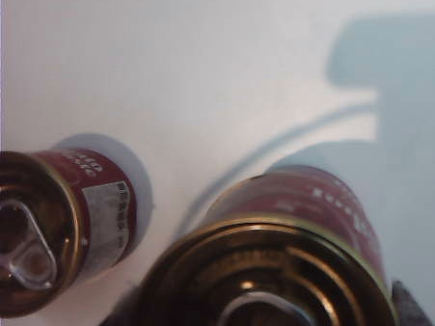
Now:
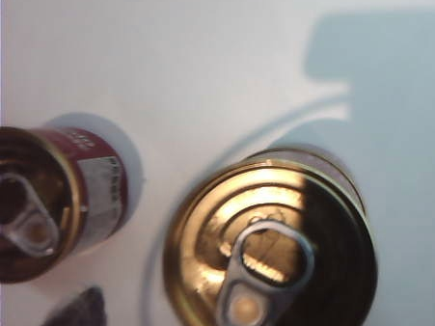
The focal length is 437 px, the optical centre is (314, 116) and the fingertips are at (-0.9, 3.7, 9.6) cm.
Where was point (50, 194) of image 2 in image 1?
[52, 222]
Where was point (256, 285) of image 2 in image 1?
out of view
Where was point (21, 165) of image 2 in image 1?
[23, 191]
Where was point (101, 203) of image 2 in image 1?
[105, 233]
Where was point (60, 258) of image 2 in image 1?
[59, 292]
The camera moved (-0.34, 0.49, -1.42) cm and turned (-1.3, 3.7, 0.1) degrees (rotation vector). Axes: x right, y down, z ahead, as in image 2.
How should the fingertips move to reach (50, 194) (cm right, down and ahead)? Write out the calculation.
Match in image 1: (52, 222)
Lens distortion: small
Without the rotation = (52, 222) rotated by (1.3, -3.7, -0.1) degrees = (14, 216)
Parallax in x = 14 - 50 = -36 px
Pixels from centre = 14 - 314 = -300 px
Depth = (focal length * move right - pixels from centre * move ahead) / parallax = (437 * (-0.34) - (-300) * (-1.42)) / (-36) = (-148.58 - 426) / (-36) = -574.58 / (-36) = 16.0 cm
Right of the camera = (x - centre x) * depth / focal length = (50 - 314) * 16.0 / 437 = -9.7 cm
Down from the camera = (y - centre y) * depth / focal length = (194 - 116) * 16.0 / 437 = 2.9 cm
From the fingertips = (right, down, depth) - fingertips = (-9.7, 2.9, 16.0) - (-0.9, 3.7, 9.6) = (-8.8, -0.8, 6.4) cm
If I closed now, would that point be between the fingertips? no
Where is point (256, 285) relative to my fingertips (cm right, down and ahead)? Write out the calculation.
Match in image 1: out of view, so can't triangulate
Estimated depth: about 11.0 cm
Right of the camera = (x - centre x) * depth / focal length = (256 - 314) * 11.0 / 437 = -1.5 cm
Down from the camera = (y - centre y) * depth / focal length = (285 - 116) * 11.0 / 437 = 4.3 cm
From the fingertips = (right, down, depth) - fingertips = (-1.5, 4.3, 11.0) - (-0.9, 3.7, 9.6) = (-0.6, 0.6, 1.4) cm
If I closed now, would that point be between the fingertips? maybe
